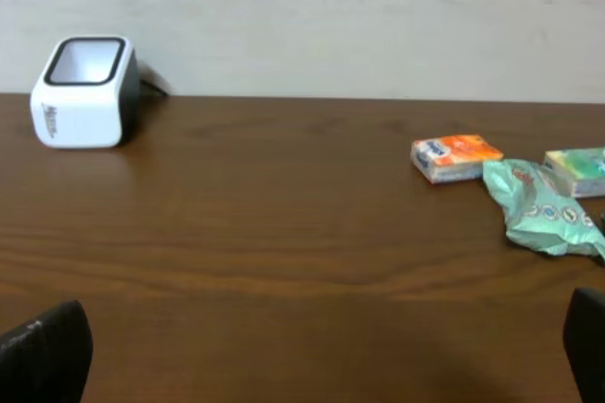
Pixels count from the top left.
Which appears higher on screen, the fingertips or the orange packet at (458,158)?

the orange packet at (458,158)

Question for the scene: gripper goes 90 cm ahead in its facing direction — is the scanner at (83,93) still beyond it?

no

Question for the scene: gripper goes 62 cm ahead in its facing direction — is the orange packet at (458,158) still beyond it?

no

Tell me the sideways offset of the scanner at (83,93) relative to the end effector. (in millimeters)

left by 230 mm

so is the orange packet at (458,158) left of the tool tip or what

no

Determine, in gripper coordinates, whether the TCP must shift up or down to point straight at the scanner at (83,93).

down

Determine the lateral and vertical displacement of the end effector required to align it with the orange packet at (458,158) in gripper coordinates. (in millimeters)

right by 130 mm, then down by 104 mm

